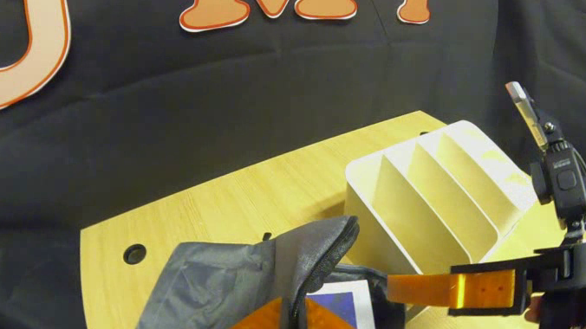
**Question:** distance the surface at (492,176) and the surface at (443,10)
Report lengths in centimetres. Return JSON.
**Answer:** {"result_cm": 60.7}

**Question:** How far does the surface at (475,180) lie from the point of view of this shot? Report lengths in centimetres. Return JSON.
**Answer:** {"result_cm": 44.8}

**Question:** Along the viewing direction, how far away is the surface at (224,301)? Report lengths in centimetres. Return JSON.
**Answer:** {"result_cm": 37.8}

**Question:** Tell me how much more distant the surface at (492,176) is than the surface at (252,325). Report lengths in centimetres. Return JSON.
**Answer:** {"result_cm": 32.5}

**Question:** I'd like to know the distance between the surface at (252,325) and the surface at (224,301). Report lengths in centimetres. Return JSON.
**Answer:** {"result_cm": 33.6}

